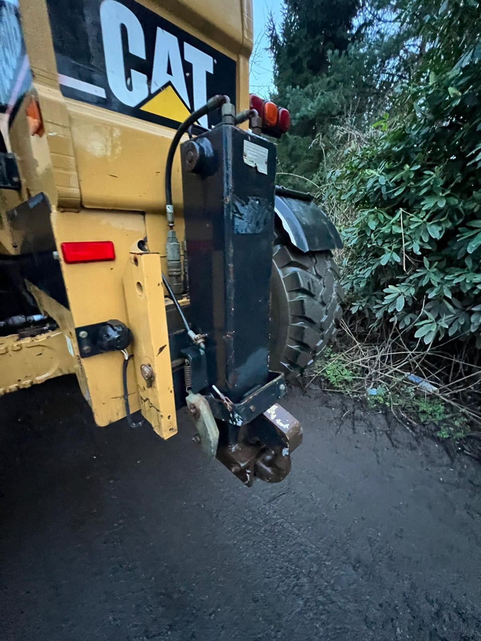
true length of the black hydraulic attachment at 235,299	39.1 in
breadth of the black hydraulic attachment at 235,299	8.0 in
distance camera to the hydraulic hose at 176,143	36.5 in
